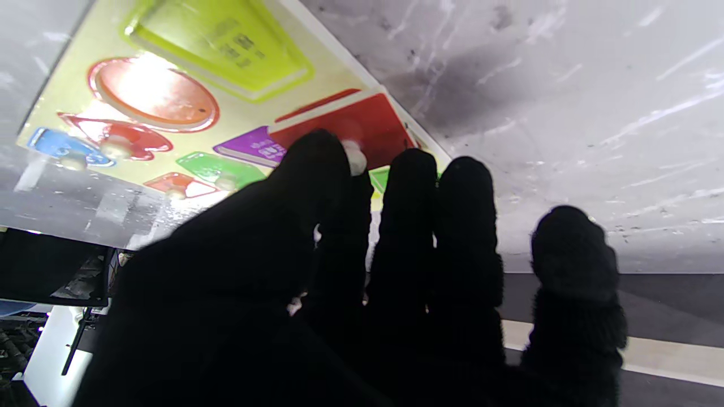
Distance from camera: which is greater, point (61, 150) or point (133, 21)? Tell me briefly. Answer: Looking at point (61, 150) and point (133, 21), the one further back is point (61, 150).
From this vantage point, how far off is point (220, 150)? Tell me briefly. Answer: Seen from the camera, point (220, 150) lies at a depth of 6.7 inches.
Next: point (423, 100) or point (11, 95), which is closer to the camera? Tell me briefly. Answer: Of point (423, 100) and point (11, 95), the lower depth value goes to point (423, 100).
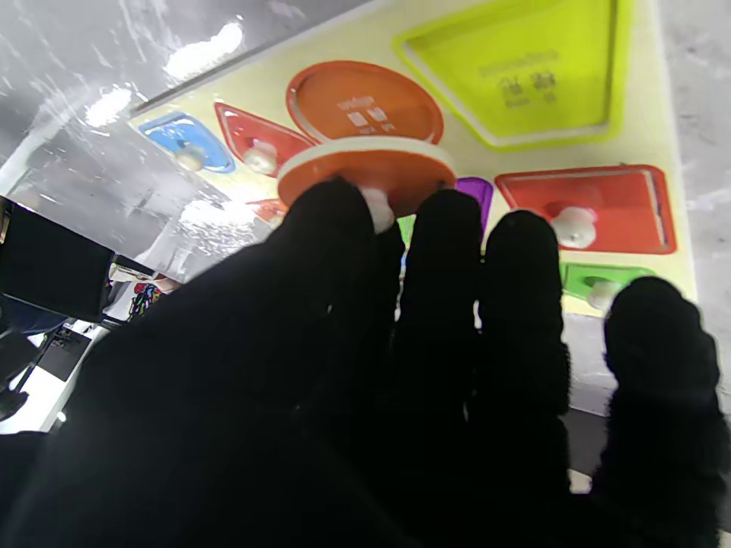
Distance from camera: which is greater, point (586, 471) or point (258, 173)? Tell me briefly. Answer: Looking at point (586, 471) and point (258, 173), the one further back is point (586, 471).
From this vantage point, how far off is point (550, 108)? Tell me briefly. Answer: Seen from the camera, point (550, 108) lies at a depth of 4.2 inches.
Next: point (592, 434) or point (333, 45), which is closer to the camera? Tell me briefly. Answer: Of point (592, 434) and point (333, 45), the lower depth value goes to point (333, 45).
